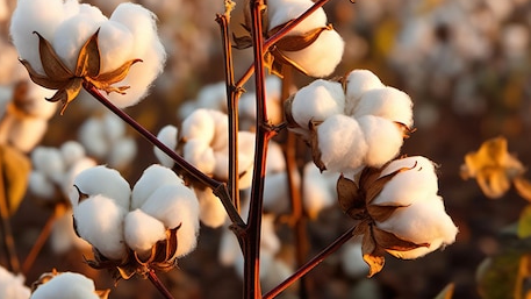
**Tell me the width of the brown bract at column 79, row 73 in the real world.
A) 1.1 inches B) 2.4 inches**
B) 2.4 inches

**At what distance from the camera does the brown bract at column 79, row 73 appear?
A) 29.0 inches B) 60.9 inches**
A) 29.0 inches

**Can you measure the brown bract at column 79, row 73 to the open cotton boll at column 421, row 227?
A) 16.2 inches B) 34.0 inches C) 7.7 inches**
C) 7.7 inches

